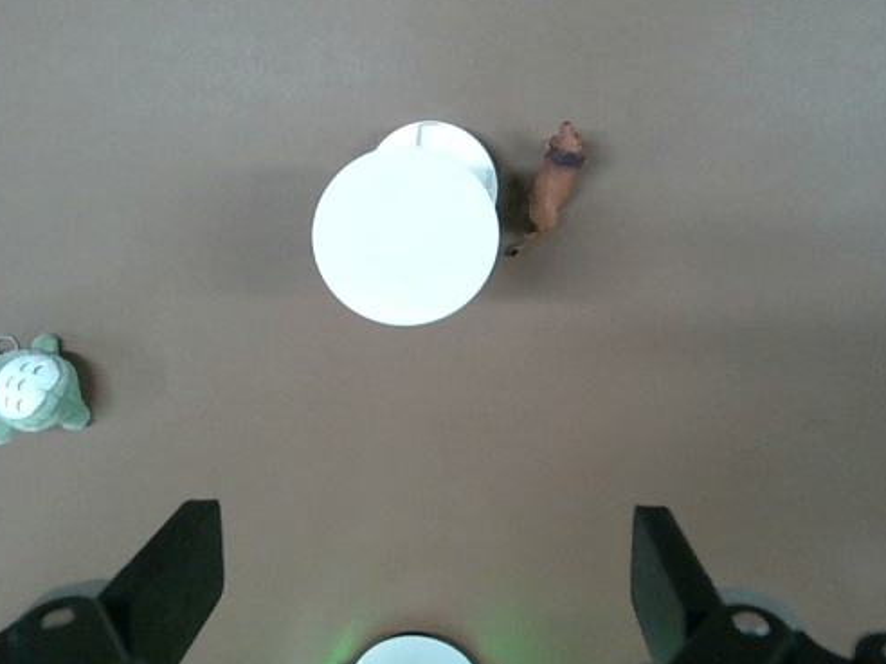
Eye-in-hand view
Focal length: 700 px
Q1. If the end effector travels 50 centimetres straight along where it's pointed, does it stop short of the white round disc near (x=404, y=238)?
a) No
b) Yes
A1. a)

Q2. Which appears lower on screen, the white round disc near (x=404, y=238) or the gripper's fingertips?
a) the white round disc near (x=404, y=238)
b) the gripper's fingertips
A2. b)

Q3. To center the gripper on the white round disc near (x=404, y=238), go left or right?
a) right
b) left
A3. b)

